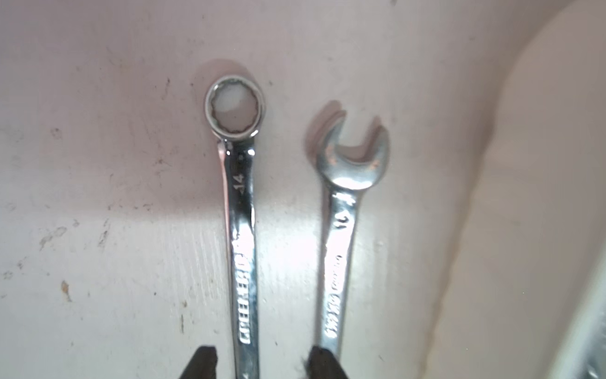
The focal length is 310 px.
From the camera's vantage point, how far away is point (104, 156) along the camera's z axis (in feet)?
0.38

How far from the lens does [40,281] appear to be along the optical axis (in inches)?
5.05

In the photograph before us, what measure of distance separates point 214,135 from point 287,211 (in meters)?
0.04

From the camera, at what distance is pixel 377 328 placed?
0.16 m

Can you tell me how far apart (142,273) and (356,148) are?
10.7cm

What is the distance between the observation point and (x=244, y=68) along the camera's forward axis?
0.11 m

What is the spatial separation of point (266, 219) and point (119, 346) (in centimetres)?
9.8

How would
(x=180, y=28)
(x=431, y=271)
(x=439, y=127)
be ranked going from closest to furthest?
1. (x=180, y=28)
2. (x=439, y=127)
3. (x=431, y=271)

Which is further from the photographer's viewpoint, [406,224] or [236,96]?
[406,224]

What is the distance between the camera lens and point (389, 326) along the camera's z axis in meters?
0.16

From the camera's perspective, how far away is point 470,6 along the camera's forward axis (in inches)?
4.58

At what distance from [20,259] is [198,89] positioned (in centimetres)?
11.0

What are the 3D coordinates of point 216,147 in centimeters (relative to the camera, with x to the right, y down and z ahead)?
(-3.5, -1.6, 12.1)

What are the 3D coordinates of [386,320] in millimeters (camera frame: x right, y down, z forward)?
(38, 58, 155)

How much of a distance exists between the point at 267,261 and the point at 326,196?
0.124ft

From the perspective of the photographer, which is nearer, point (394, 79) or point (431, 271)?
point (394, 79)

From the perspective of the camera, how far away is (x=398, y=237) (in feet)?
0.47

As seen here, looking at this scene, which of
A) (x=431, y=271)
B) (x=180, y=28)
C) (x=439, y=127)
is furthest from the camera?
(x=431, y=271)

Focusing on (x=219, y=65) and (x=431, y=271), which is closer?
(x=219, y=65)

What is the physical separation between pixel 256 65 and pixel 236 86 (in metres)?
0.01

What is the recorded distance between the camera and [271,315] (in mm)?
148

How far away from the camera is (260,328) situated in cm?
14.9

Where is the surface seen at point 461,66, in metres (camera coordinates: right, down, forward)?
(0.056, -0.042, 0.122)
